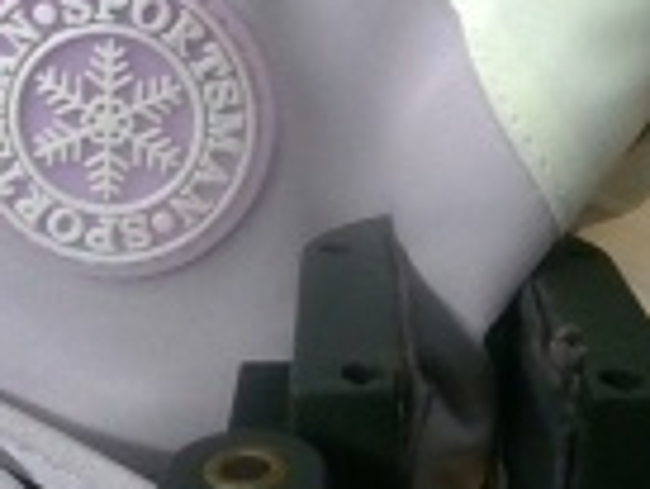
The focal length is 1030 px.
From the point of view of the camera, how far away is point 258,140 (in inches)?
3.82

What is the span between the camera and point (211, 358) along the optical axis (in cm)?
10.5

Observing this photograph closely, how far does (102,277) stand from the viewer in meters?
0.10

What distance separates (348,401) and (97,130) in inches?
1.51

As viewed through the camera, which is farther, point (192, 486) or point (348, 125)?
point (348, 125)

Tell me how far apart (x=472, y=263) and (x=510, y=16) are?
24 mm

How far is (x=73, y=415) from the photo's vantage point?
0.11m

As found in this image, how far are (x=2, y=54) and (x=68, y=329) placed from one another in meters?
0.03

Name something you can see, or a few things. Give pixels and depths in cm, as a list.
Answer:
- snowflake badge (111, 116): 9.6 cm

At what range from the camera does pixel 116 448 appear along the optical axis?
0.11 metres

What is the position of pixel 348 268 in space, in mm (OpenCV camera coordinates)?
(2, 2, 94)

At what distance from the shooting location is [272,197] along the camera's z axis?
10.0 cm

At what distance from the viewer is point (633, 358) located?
0.268 feet

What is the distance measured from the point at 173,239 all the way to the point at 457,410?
0.107 ft

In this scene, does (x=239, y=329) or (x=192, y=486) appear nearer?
(x=192, y=486)

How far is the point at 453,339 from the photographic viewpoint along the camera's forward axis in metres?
0.10

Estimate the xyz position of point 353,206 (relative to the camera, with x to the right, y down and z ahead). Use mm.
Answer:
(3, -4, 102)
